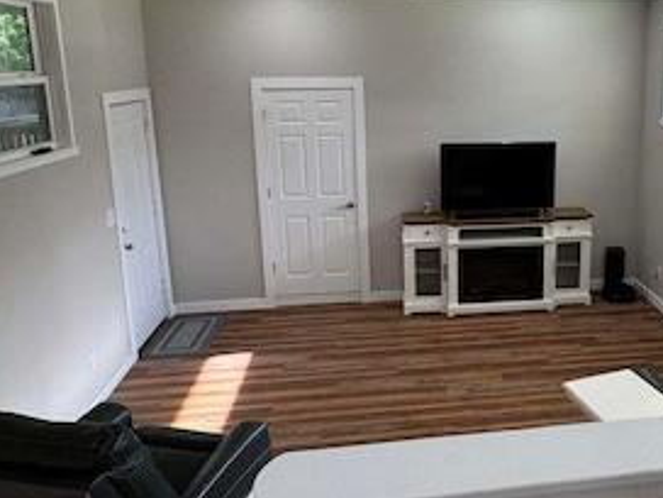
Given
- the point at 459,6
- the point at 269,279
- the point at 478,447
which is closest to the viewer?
the point at 478,447

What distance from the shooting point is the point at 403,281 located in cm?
559

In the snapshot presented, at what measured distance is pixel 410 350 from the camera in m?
4.77

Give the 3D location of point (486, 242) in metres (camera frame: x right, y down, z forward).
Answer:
(1.41, -0.07, 5.11)

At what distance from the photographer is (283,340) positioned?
519cm

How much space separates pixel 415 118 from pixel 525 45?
3.97 ft

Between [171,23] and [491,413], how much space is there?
4.01 m

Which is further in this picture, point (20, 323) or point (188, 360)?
point (188, 360)

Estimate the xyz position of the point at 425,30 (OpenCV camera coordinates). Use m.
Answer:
(0.86, -1.95, 5.05)

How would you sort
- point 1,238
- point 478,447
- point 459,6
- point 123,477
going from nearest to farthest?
point 478,447
point 123,477
point 1,238
point 459,6

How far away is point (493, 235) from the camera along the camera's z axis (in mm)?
5146

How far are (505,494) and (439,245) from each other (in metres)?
4.72

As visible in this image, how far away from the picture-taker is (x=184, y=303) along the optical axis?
5.95m

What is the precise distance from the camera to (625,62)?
16.2 ft

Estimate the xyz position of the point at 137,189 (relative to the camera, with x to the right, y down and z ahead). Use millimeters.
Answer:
(-1420, -518, 5213)

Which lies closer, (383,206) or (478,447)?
(478,447)

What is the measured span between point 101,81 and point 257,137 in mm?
1321

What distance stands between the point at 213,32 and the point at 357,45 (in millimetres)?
1187

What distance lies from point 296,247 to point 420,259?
3.78 feet

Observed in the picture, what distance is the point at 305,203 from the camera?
5632 millimetres

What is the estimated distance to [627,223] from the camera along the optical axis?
17.5 ft

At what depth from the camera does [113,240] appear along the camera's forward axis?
4.78 m

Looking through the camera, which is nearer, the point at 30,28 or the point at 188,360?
the point at 30,28
